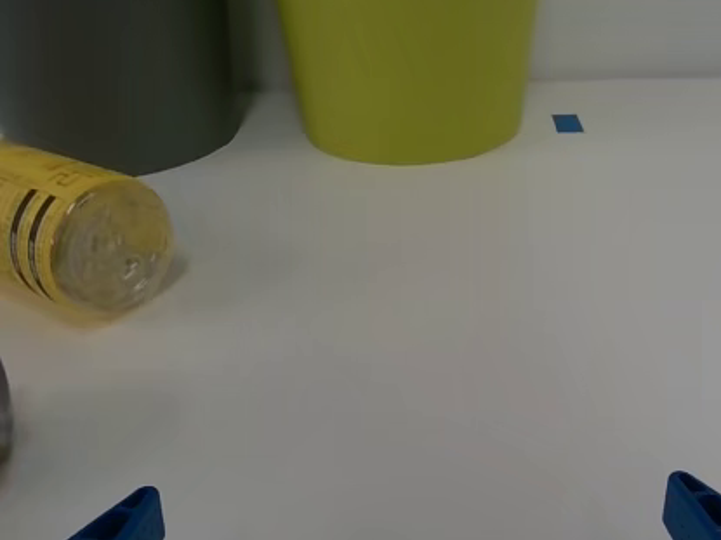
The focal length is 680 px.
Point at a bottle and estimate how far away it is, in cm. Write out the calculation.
Position in the image: (68, 233)
Opposite edges: (56, 302), (95, 167)
Size in pixels = sqrt((95 - 56)^2 + (302 - 167)^2) = 141 px
Physical size: about 5.9 cm
Depth = focal length * physical size / size in pixels = 680 * 5.9 / 141 = 28.5 cm
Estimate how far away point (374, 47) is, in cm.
39.7
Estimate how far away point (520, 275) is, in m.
0.328
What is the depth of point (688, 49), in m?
0.567
